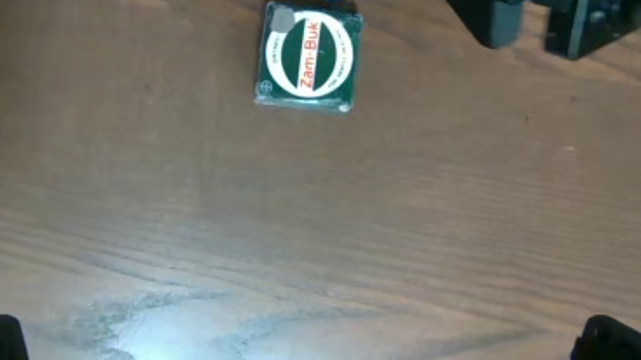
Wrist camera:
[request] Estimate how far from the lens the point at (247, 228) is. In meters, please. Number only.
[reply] 0.38
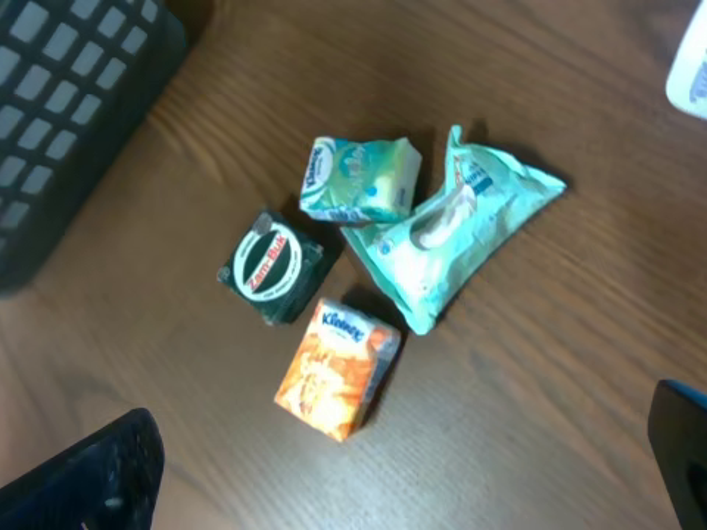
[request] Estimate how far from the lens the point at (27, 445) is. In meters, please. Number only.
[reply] 0.43
